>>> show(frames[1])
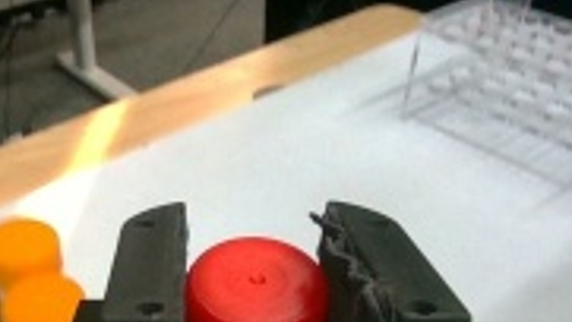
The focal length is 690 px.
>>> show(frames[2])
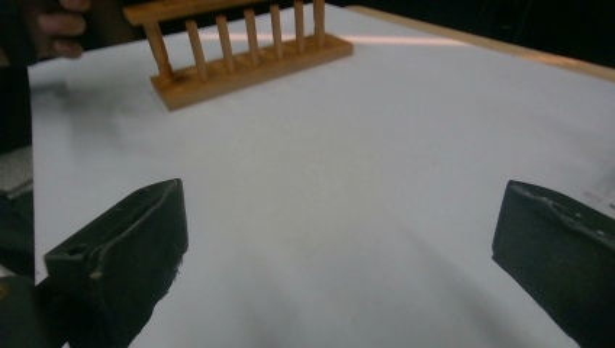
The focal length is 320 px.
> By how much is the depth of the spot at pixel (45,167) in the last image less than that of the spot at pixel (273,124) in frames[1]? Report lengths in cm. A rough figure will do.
25 centimeters.
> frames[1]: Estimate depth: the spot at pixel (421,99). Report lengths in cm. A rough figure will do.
~54 centimeters.
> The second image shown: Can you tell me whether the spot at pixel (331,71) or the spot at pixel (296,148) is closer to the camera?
The spot at pixel (296,148).
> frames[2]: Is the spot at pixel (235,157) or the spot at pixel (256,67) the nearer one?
The spot at pixel (235,157).
